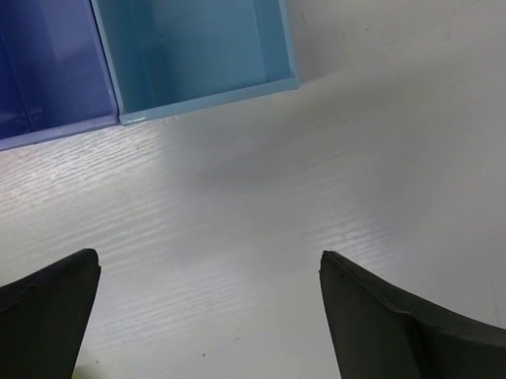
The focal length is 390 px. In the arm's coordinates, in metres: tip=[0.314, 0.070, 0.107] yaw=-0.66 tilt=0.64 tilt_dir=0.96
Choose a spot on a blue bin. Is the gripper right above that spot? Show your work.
Blue bin: at (192, 42)
Where the gripper would land: (220, 206)
Error right in the image ~ -0.014 m
Error up in the image ~ 0.095 m
Image right, in the arm's axes = (cos(yaw), sin(yaw)) = (cos(-0.66), sin(-0.66)) = (0.790, -0.613)
Image up, in the arm's axes = (-sin(yaw), cos(yaw)) = (0.613, 0.790)
Move = error right * image right + error up * image up = -0.014 * (0.790, -0.613) + 0.095 * (0.613, 0.790) = (0.047, 0.084) m
Goal = tip + move = (0.314, 0.070) + (0.047, 0.084) = (0.361, 0.154) m
Length of the move = sqrt(0.047**2 + 0.084**2) = 0.096 m
Lined up (within 0.02 m)? 0.096 >= 0.02, so no
